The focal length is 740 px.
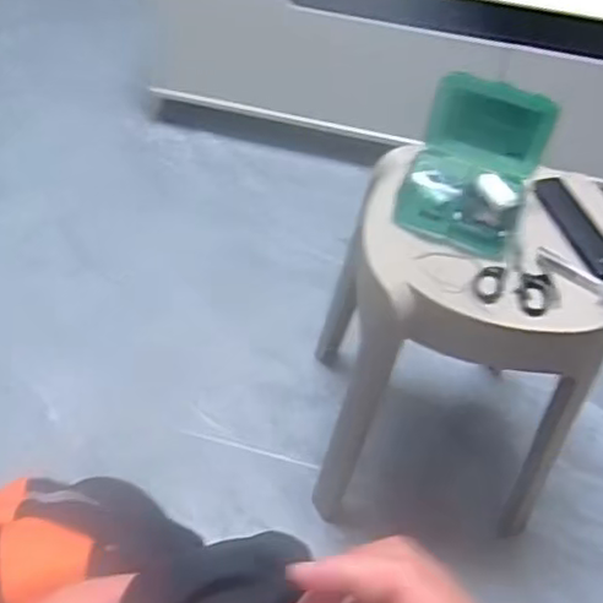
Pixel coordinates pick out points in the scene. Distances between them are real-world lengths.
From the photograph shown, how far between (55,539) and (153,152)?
1224mm

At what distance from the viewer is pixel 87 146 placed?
1559mm

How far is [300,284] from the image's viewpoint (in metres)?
1.30

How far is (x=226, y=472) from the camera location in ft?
3.57

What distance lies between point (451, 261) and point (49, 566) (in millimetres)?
528

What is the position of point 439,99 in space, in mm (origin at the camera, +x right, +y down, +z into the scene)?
(153, -226, 831)

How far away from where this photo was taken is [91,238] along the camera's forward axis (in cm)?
138.3

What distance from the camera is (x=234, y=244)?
1.37 metres

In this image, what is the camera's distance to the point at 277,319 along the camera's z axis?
125.2 centimetres

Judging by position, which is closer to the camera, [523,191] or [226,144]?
[523,191]

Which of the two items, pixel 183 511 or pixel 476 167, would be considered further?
pixel 183 511

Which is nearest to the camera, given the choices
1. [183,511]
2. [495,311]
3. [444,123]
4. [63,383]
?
[495,311]

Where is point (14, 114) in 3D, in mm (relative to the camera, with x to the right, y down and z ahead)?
(-650, -421, 1608)

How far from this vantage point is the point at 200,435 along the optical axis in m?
1.12

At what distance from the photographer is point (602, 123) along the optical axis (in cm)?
152.0

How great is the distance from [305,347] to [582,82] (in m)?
0.81

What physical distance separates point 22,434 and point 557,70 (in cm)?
123.5

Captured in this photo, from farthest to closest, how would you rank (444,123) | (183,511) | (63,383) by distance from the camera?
1. (63,383)
2. (183,511)
3. (444,123)

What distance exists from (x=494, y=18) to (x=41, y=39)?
3.563 ft

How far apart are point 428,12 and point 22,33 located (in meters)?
1.02

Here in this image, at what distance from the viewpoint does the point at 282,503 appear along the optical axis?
1070 millimetres

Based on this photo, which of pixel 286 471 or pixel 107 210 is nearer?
pixel 286 471

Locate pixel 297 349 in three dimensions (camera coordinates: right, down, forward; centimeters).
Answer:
(-0.9, 8.0, 122.3)
